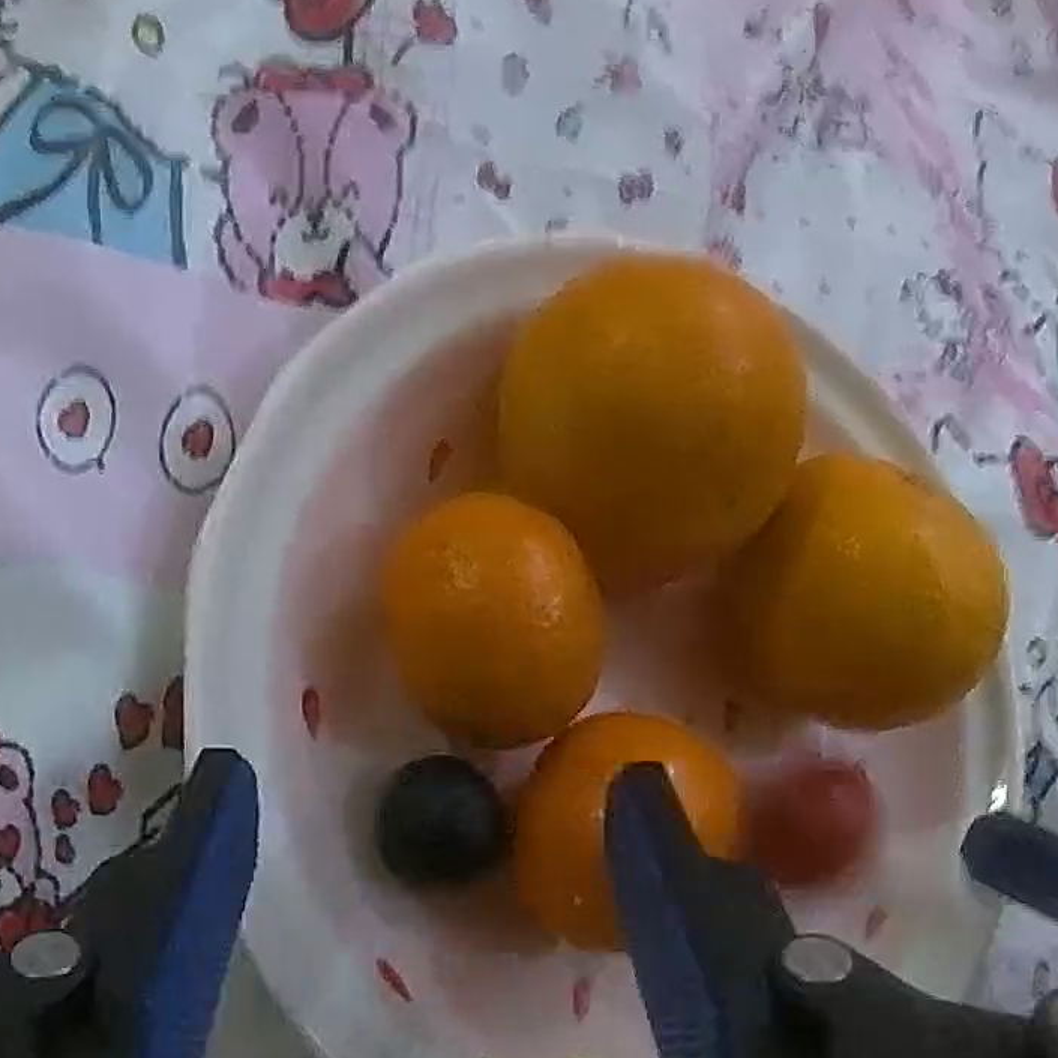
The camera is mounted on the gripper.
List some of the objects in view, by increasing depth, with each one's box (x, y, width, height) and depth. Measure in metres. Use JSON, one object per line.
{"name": "orange fruit", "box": [512, 711, 229, 239], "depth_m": 0.142}
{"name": "orange fruit", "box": [378, 492, 225, 255], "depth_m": 0.143}
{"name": "orange fruit", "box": [497, 254, 309, 336], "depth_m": 0.149}
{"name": "dark round fruit", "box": [374, 753, 135, 134], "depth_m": 0.153}
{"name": "orange fruit", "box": [717, 452, 291, 277], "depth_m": 0.162}
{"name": "red round fruit", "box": [746, 758, 132, 129], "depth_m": 0.171}

